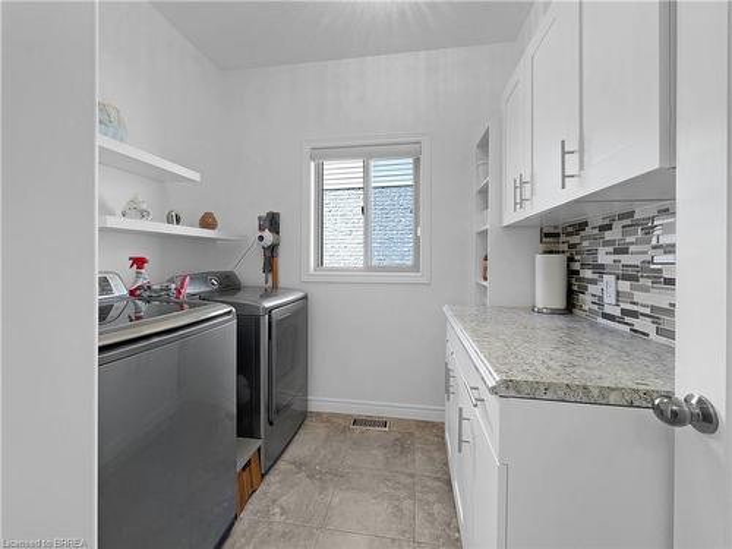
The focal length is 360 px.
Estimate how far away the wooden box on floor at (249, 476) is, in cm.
176.5
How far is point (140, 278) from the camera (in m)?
1.877
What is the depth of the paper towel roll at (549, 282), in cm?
186.2
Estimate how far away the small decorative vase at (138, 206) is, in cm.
194.4
